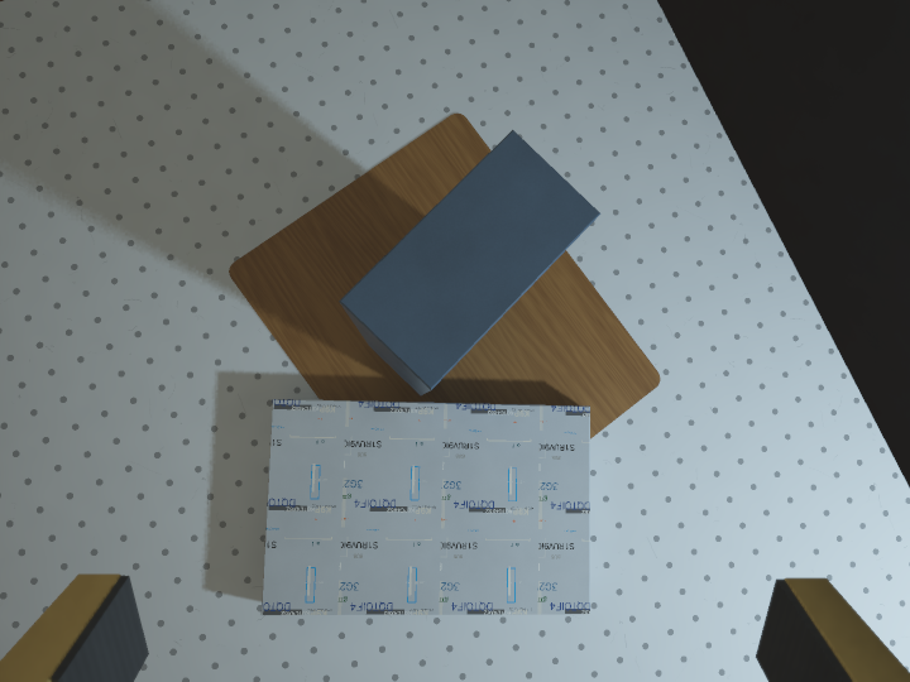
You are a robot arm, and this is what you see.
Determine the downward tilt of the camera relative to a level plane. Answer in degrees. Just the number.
83
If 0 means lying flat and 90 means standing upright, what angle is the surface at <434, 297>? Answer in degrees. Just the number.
0
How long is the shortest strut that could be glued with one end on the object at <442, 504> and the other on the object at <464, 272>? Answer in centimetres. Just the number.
0.5
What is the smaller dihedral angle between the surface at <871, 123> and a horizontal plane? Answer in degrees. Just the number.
90
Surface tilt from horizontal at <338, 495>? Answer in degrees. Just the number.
0
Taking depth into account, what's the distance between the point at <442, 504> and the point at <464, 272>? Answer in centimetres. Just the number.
24.9
